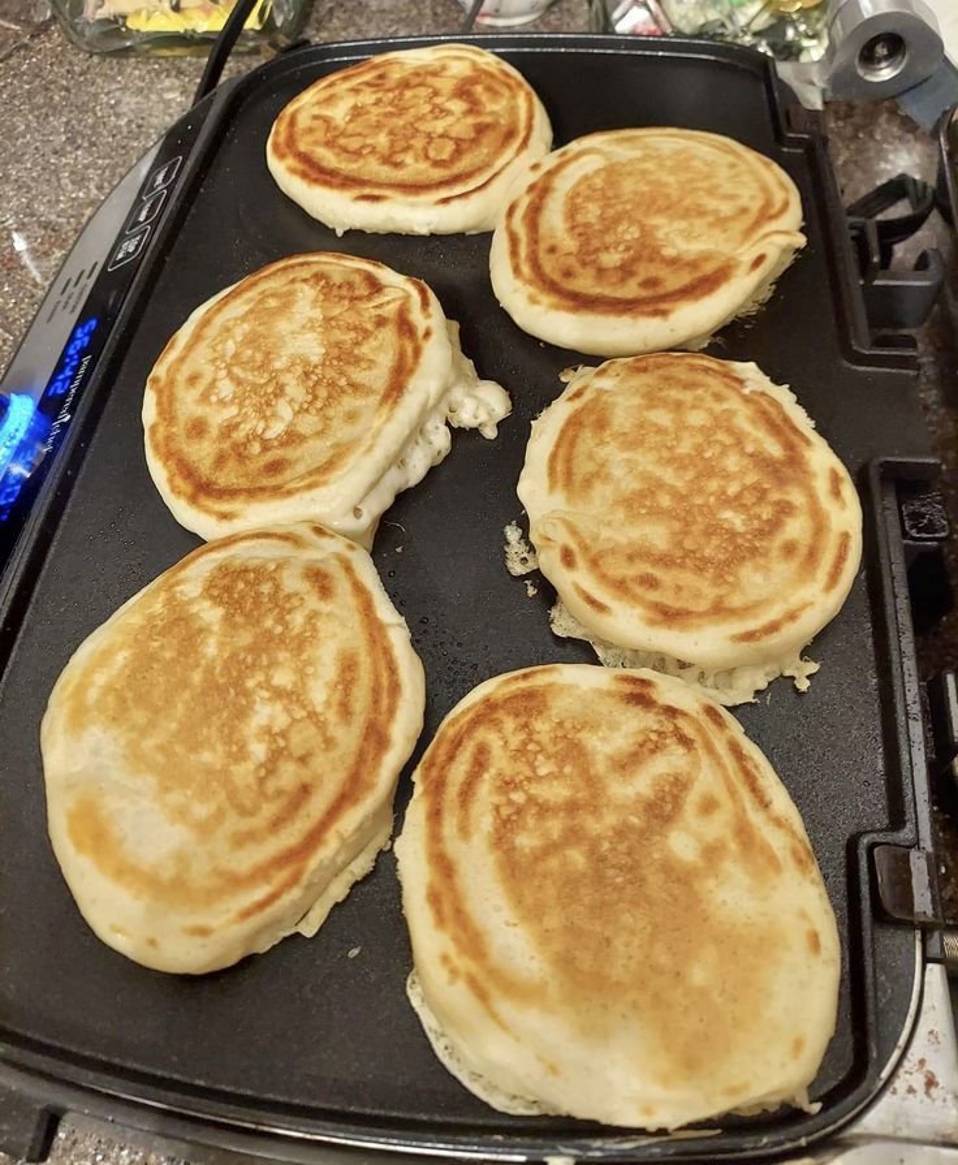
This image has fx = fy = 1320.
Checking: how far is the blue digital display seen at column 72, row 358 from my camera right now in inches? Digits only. 15.2
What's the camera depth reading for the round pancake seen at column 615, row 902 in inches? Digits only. 11.8
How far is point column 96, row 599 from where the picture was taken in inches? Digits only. 14.0
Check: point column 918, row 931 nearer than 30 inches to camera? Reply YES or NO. YES
